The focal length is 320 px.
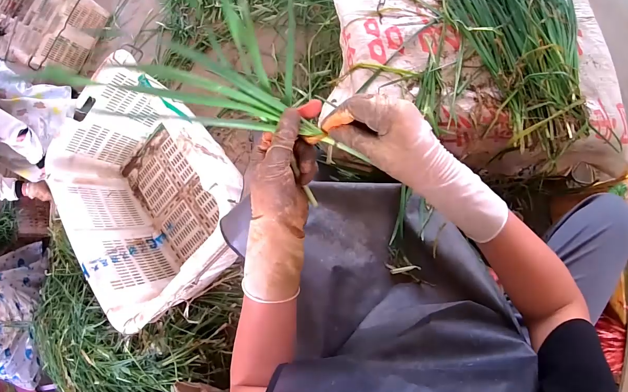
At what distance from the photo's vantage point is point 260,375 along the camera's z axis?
33.5 cm

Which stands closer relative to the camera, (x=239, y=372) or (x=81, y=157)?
(x=239, y=372)

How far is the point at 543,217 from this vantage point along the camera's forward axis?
777 millimetres

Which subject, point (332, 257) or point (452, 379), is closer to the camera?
point (452, 379)

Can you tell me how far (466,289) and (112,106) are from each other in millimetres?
1081

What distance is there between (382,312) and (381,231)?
13.3cm

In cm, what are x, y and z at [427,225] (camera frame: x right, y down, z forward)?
(17.7, 4.4, 47.8)

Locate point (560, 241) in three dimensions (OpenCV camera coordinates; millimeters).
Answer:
(418, 68, 422)

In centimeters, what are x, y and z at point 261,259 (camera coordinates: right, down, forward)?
(-5.3, 6.4, 32.1)

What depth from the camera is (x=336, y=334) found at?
1.395 feet

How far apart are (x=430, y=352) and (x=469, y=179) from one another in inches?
7.61

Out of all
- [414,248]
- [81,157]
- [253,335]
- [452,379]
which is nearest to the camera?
[452,379]

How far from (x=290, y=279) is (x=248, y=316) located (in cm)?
7.0

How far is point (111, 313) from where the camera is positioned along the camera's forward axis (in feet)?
2.115

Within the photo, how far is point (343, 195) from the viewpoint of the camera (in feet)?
1.606

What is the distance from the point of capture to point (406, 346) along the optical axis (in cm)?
32.4

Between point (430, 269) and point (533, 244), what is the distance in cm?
21.7

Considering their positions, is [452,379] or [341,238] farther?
[341,238]

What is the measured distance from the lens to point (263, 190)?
0.306 metres

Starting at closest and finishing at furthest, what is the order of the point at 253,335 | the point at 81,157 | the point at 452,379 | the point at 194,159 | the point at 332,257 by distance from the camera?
the point at 452,379, the point at 253,335, the point at 332,257, the point at 194,159, the point at 81,157

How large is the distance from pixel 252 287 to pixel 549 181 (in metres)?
0.901

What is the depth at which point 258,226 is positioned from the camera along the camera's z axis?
0.316m

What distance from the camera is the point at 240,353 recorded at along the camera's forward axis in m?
0.351
